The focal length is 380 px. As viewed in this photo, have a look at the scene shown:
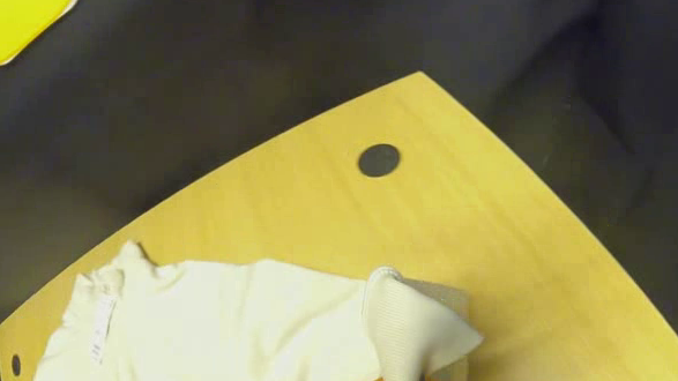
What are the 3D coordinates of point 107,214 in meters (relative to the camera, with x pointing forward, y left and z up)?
(0.572, 0.420, -0.034)

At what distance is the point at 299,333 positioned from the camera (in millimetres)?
332

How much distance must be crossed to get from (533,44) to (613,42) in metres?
0.159

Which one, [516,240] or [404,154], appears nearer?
[516,240]

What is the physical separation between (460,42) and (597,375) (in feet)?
1.931

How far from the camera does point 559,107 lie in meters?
0.713

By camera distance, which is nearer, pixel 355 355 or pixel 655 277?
pixel 355 355

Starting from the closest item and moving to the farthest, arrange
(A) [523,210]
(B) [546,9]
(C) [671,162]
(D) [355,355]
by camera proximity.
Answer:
(D) [355,355] < (A) [523,210] < (C) [671,162] < (B) [546,9]

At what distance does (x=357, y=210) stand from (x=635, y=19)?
0.568m

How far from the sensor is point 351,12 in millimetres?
493

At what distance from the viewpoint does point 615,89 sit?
51.1 cm

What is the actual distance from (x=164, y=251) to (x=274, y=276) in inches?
9.28

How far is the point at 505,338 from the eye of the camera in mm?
280

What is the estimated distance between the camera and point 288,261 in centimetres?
42.4

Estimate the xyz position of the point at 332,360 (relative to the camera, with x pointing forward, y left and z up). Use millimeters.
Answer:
(307, 12, -176)

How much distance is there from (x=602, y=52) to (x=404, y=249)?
1.820 ft

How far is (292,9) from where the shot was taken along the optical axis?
1.528ft

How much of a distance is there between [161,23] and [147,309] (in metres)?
0.426

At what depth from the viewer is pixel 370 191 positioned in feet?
1.487

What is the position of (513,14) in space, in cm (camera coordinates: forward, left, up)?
(53.5, -28.7, 36.7)

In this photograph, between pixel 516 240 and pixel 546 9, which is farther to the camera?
pixel 546 9

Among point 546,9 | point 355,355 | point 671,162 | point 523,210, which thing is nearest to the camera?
point 355,355

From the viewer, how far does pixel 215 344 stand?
354 millimetres
